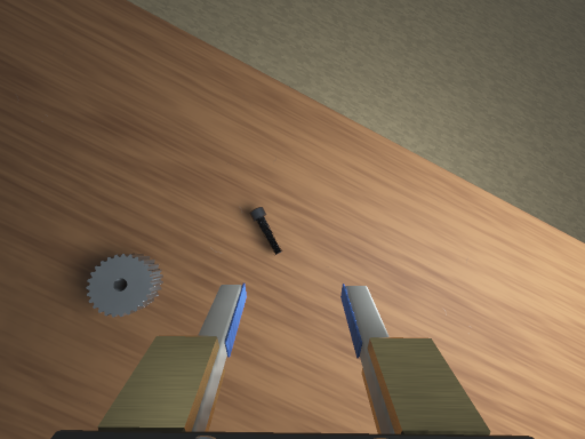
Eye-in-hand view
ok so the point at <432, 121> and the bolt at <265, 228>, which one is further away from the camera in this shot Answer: The point at <432, 121>
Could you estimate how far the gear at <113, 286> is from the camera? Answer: Approx. 18.0 cm
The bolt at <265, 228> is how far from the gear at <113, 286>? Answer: Approx. 14.1 cm
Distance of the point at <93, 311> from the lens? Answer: Approx. 19.1 cm
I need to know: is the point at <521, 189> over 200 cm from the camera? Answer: No
